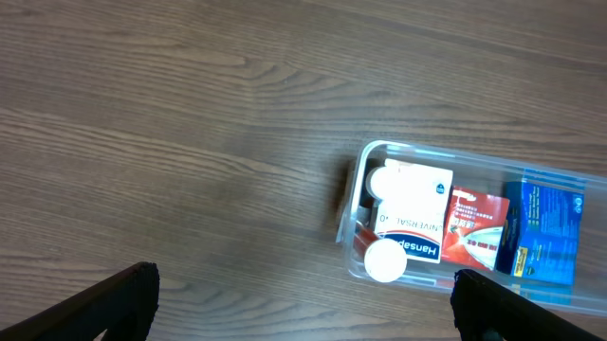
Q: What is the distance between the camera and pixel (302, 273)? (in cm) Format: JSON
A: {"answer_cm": 37.6}
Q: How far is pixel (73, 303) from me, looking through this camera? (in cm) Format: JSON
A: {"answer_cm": 6.6}
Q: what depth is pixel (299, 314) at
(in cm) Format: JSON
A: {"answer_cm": 37.4}
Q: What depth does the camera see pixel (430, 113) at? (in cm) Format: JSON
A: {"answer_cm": 39.5}
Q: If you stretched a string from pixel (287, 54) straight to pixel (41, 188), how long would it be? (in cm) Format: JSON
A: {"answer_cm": 33.7}
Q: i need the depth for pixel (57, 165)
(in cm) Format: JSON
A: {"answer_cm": 36.3}
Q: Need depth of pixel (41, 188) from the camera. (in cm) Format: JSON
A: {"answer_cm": 36.1}
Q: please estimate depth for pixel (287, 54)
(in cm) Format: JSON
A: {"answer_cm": 38.7}
